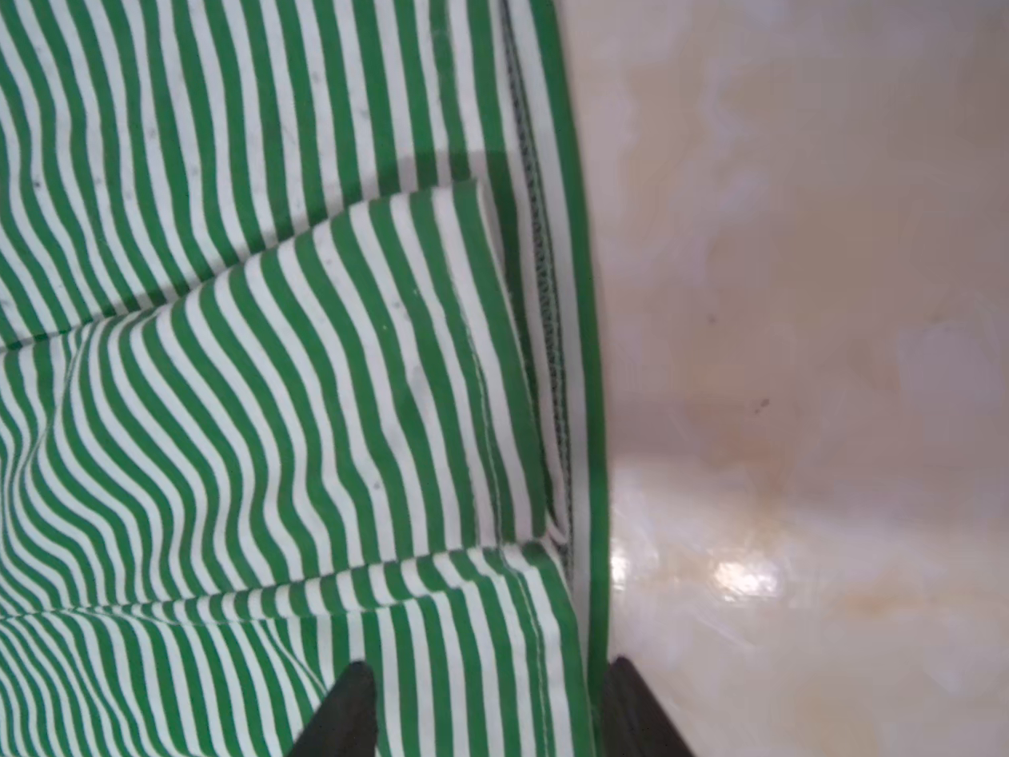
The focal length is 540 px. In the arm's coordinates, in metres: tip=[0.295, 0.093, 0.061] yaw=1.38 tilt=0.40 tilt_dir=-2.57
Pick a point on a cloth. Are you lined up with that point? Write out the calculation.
Cloth: at (161, 358)
Spot straight below the gripper: (524, 565)
Gap right in the picture ≈ -0.100 m
Gap up in the picture ≈ 0.045 m
Picture right, in the arm's axes = (cos(yaw), sin(yaw)) = (cos(1.38), sin(1.38)) = (0.190, 0.982)
Picture up, in the arm's axes = (-sin(yaw), cos(yaw)) = (-0.982, 0.190)
Move = gap right × picture right + gap up × picture up = -0.100 × (0.190, 0.982) + 0.045 × (-0.982, 0.190) = (-0.063, -0.090) m
Goal = tip + move = (0.295, 0.093) + (-0.063, -0.090) = (0.232, 0.003) m
Distance to move = √((-0.063)² + (-0.090)²) = 0.110 m
Lined up (within 0.02 m)? 0.110 ≥ 0.02, so no
